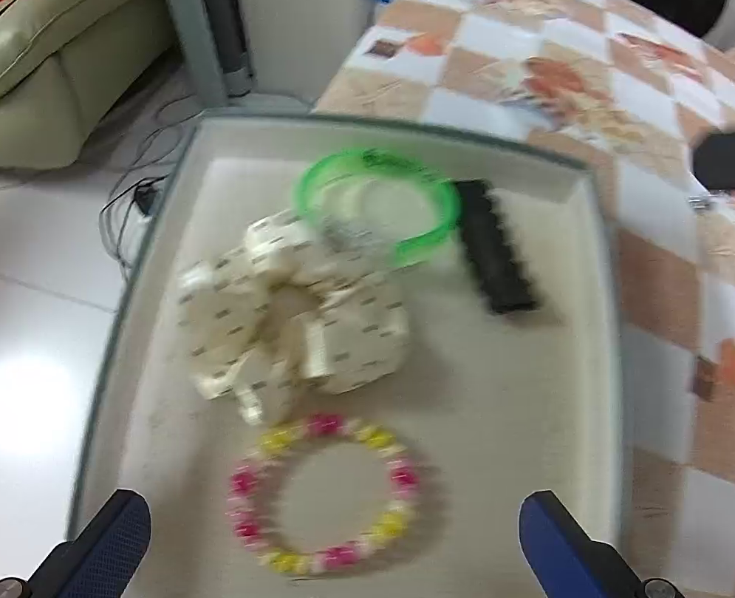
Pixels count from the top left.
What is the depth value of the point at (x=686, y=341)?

0.216 m

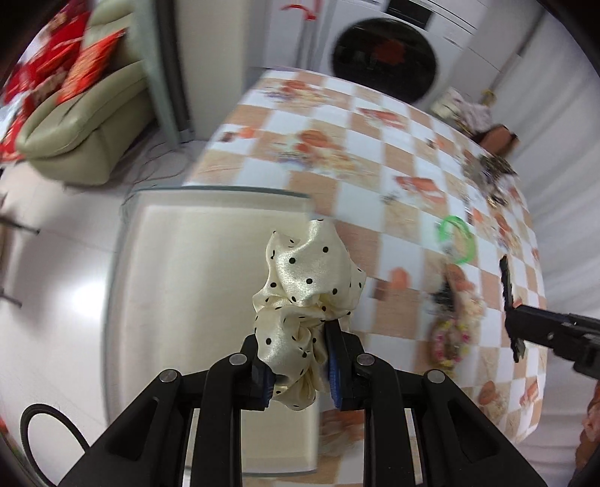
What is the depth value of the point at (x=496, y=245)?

0.332 m

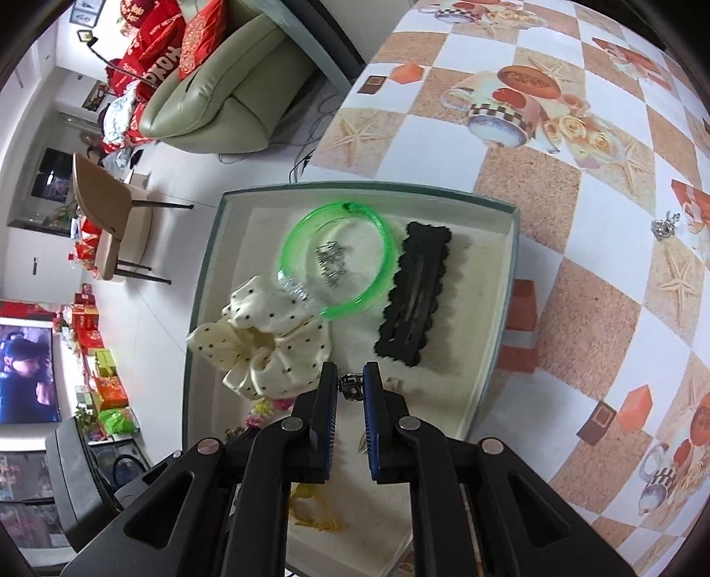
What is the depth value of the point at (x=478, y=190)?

0.144 m

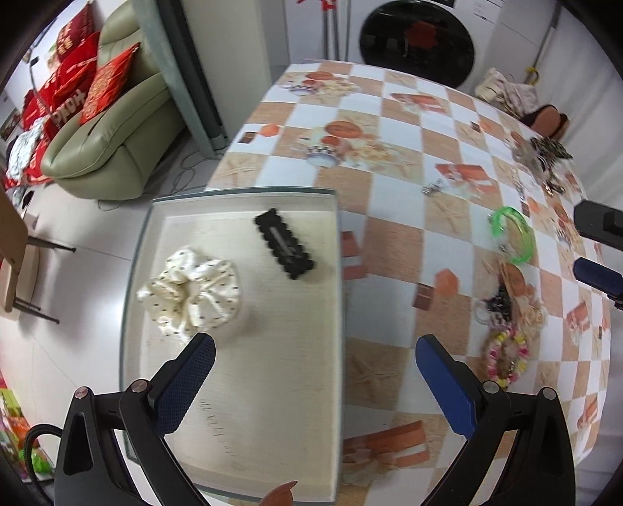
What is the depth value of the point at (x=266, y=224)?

0.239 m

